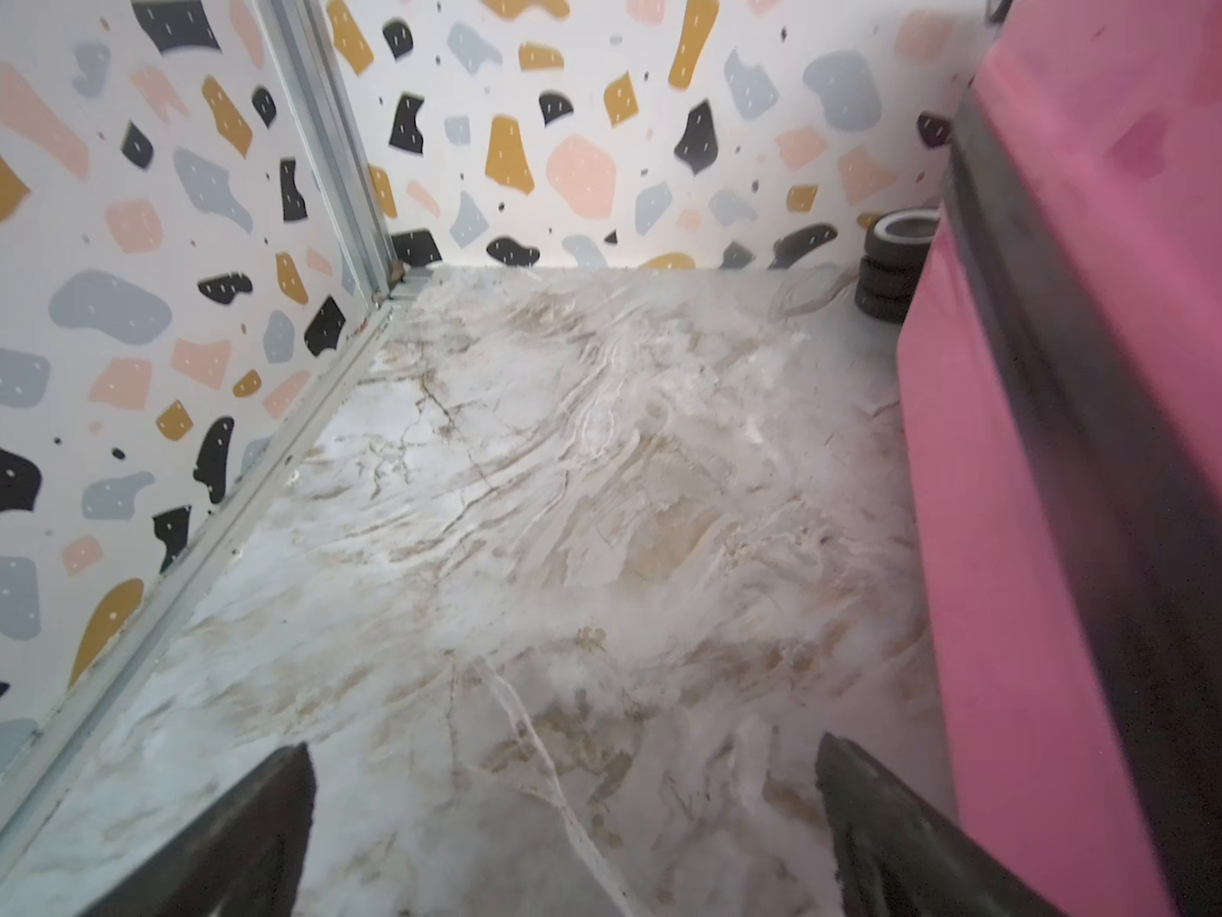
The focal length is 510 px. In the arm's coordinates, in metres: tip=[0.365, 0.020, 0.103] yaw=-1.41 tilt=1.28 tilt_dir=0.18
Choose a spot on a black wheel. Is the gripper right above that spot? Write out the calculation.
Black wheel: at (899, 237)
Spot straight below the gripper: (591, 880)
Offset right in the image ≈ 0.203 m
Offset up in the image ≈ 0.288 m
Image right, in the arm's axes = (cos(yaw), sin(yaw)) = (cos(-1.41), sin(-1.41)) = (0.160, -0.987)
Image up, in the arm's axes = (-sin(yaw), cos(yaw)) = (0.987, 0.160)
Move = offset right × image right + offset up × image up = 0.203 × (0.160, -0.987) + 0.288 × (0.987, 0.160) = (0.317, -0.154) m
New position = tip + move = (0.365, 0.020) + (0.317, -0.154) = (0.682, -0.134) m
Length of the move = √(0.317² + (-0.154)²) = 0.352 m
Lined up (within 0.02 m)? 0.352 ≥ 0.02, so no
